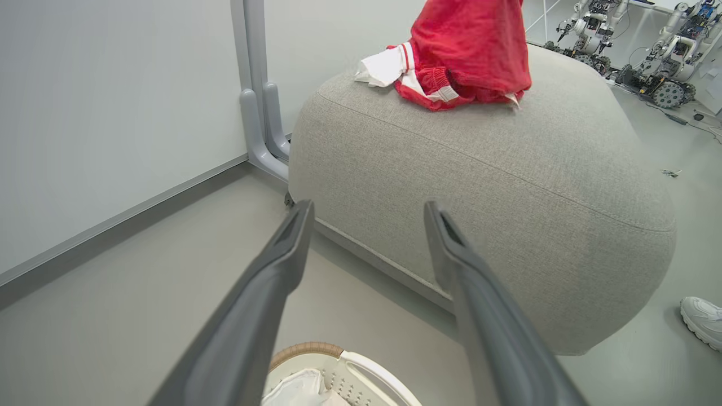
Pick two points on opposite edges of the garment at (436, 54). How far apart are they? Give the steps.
Physical size ≈ 21.8 cm
Opposite edges: (361, 62), (526, 46)
Apparent size = √((526 - 361)² + (62 - 46)²) = 166 px
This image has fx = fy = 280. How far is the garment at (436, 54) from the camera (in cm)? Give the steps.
Depth = focal length · physical size / apparent size = 280 · 21.8 / 166 = 36.8 cm
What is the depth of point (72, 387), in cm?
34.5
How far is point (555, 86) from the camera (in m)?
0.52
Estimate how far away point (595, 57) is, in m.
2.36
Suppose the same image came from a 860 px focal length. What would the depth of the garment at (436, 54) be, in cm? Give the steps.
Depth = focal length · physical size / apparent size = 860 · 21.8 / 166 = 112.9 cm
